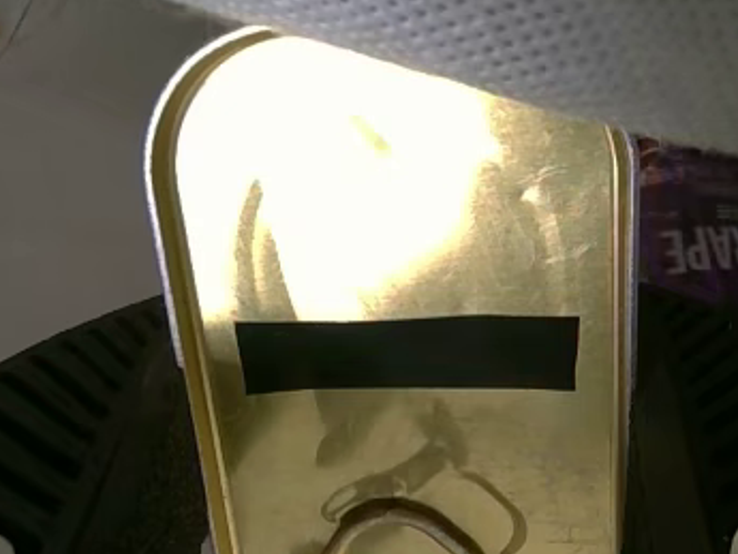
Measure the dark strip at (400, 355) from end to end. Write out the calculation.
Actual span ~ 3.9 cm
Endpoints: (243, 357), (576, 353)
Apparent span = sqrt((576 - 243)**2 + (357 - 353)**2) = 333 px
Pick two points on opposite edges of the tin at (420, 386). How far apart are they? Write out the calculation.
Actual span ~ 5.2 cm
Endpoints: (189, 383), (628, 390)
Apparent span = sqrt((628 - 189)**2 + (390 - 383)**2) = 439 px
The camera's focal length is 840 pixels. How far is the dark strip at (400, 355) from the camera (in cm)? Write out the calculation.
Distance from the camera = focal length * actual span / apparent span = 840 * 3.9 / 333 = 9.8 cm
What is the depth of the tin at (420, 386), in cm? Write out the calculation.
Distance from the camera = focal length * actual span / apparent span = 840 * 5.2 / 439 = 9.9 cm
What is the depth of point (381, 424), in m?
0.101
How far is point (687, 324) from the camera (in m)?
0.102
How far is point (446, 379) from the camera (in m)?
0.099
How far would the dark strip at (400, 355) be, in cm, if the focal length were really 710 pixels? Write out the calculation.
Distance from the camera = focal length * actual span / apparent span = 710 * 3.9 / 333 = 8.3 cm
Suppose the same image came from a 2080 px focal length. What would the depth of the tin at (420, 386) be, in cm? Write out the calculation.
Distance from the camera = focal length * actual span / apparent span = 2080 * 5.2 / 439 = 24.6 cm
